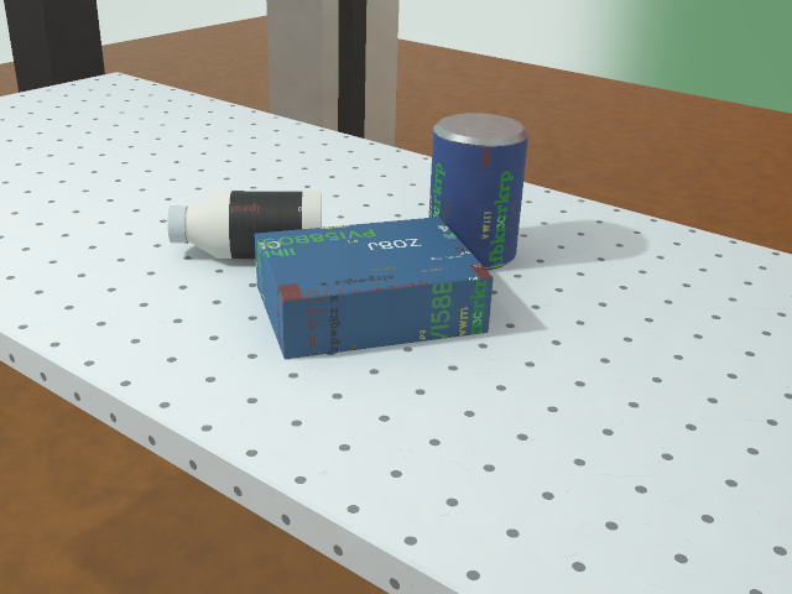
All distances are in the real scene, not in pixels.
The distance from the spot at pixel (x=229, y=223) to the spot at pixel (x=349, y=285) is 14.8cm.
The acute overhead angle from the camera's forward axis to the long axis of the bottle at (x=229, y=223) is 85 degrees.
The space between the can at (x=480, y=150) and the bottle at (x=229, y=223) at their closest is 8.7cm.
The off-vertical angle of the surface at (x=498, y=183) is 0 degrees.
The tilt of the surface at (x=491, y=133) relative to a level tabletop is 1 degree.
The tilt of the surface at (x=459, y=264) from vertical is 90 degrees.
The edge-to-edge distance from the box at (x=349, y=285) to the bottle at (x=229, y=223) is 1.7cm.
